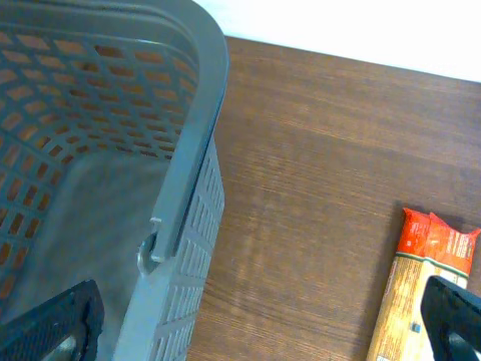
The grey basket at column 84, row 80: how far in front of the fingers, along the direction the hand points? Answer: 25.5 cm
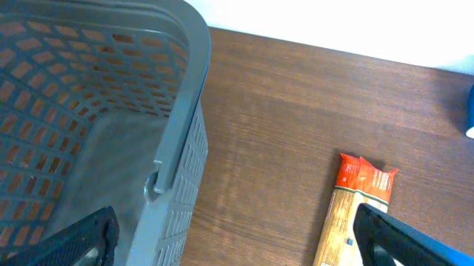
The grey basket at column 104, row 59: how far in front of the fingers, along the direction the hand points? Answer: 25.6 cm
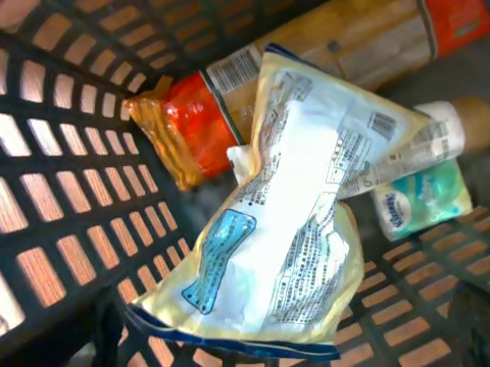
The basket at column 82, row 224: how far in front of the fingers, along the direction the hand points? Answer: 8.2 cm
